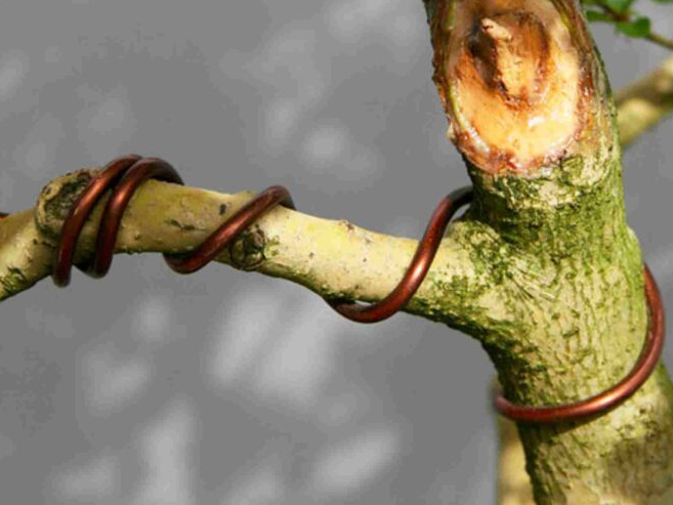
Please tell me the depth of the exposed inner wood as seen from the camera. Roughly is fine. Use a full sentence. The photo places the exposed inner wood at a depth of 27 centimeters.
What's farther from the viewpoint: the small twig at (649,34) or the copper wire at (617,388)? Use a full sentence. Between the small twig at (649,34) and the copper wire at (617,388), the more distant from the lens is the small twig.
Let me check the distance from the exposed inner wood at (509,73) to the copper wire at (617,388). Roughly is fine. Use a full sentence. Taking depth into account, the exposed inner wood at (509,73) and the copper wire at (617,388) are 5 centimeters apart.
